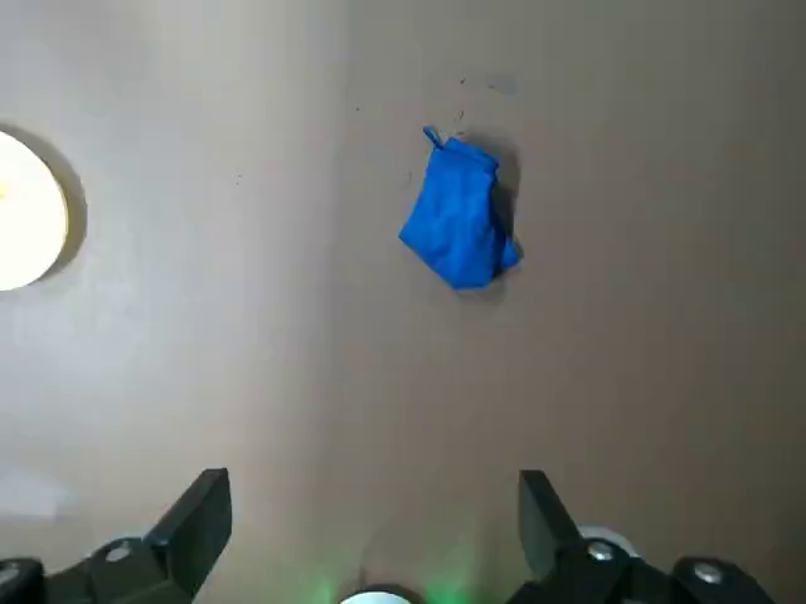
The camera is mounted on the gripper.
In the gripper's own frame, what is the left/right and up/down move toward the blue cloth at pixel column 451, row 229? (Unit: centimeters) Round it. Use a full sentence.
Aligning the claw with the blue cloth in the end effector's frame takes 6 centimeters right and 9 centimeters up.

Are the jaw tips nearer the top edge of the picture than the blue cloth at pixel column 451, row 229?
No.

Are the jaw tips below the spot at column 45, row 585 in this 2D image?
No.

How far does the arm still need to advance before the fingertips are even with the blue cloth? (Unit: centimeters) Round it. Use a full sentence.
The axial distance from the jaws to the blue cloth is 40 centimeters.

